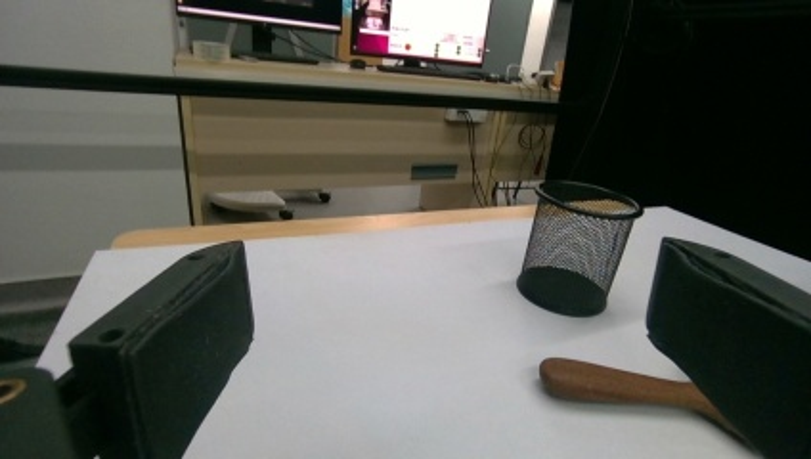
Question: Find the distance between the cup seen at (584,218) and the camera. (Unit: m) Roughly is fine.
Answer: It's about 0.33m away.

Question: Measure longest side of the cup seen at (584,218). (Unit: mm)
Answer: Roughly 124mm at its longest.

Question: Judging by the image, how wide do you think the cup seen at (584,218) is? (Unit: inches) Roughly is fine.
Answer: Around 3in, I'd say.

